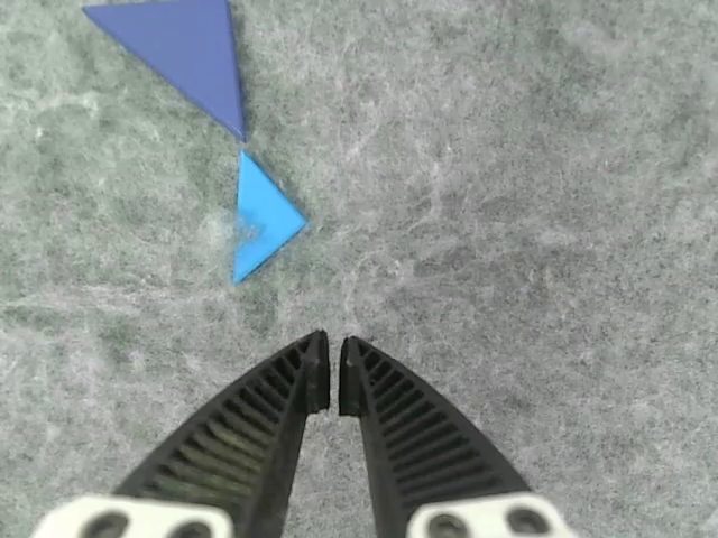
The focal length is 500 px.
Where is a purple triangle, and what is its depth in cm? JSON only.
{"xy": [178, 52], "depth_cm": 17.5}
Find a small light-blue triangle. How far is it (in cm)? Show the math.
Position in the image: (263, 220)
Endpoints: (238, 217), (305, 221)
Size in pixels = √((305 − 238)² + (221 − 217)²) = 67 px
Physical size ≈ 2.4 cm
Distance from the camera = focal length × physical size / size in pixels = 500 × 2.4 / 67 = 17.9 cm
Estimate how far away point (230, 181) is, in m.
0.186
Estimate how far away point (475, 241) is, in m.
0.196
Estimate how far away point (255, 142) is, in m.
0.186
